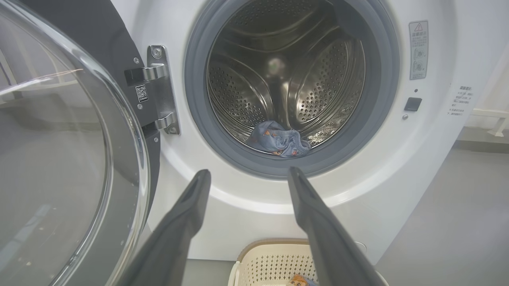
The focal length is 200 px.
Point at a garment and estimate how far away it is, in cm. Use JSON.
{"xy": [271, 139], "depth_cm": 44.1}
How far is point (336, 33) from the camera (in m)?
0.563
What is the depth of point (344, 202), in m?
0.401
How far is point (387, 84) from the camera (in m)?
0.297
